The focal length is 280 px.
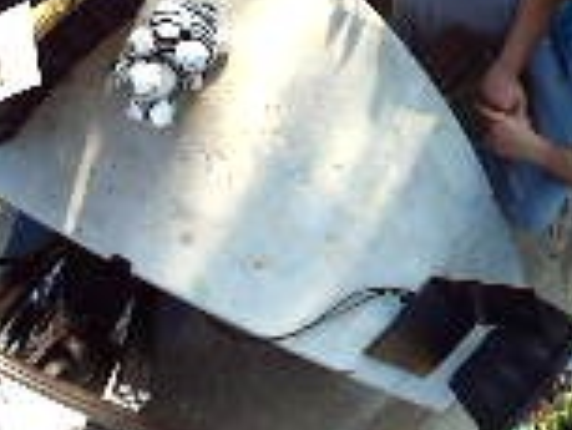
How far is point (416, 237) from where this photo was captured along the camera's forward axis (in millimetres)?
578

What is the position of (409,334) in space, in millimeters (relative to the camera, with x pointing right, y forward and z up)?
(324, 659, -292)

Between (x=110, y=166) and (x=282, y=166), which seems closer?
(x=110, y=166)

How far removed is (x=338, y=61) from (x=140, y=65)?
30.3 cm

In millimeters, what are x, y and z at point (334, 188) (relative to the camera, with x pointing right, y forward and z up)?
(83, 483, 45)

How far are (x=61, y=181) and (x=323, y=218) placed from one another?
1.418 ft

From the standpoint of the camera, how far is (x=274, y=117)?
16.39 inches

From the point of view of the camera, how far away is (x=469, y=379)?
79.3 centimetres

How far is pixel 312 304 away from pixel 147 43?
0.511 meters

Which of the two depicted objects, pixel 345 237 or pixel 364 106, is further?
pixel 345 237

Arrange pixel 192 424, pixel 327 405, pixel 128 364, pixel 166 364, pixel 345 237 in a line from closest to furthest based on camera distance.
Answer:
1. pixel 128 364
2. pixel 345 237
3. pixel 166 364
4. pixel 192 424
5. pixel 327 405

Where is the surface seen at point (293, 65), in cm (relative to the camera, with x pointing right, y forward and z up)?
(1.8, 40.4, 22.6)

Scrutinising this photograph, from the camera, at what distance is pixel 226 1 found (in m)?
0.346

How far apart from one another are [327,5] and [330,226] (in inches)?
14.48

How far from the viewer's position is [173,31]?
26.5 centimetres

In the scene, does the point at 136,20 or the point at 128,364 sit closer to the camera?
the point at 136,20

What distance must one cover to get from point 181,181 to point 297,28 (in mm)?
294

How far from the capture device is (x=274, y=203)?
45.6cm

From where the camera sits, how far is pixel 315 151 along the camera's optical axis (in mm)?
453

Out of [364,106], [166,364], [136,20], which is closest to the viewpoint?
[136,20]

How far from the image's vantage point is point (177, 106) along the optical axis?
36.6 cm

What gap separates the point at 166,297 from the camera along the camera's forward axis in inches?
25.52

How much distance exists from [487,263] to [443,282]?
0.782ft
